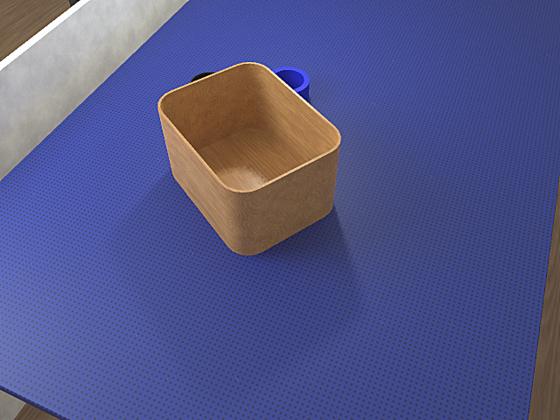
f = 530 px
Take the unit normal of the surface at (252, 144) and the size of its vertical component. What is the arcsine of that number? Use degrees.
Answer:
90
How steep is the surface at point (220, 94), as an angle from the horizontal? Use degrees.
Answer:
90
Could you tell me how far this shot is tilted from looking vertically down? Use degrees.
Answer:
40
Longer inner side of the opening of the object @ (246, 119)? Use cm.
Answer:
29.5
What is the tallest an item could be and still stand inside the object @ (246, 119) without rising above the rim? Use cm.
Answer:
17.0
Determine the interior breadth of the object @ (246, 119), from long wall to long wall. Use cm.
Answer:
22.8
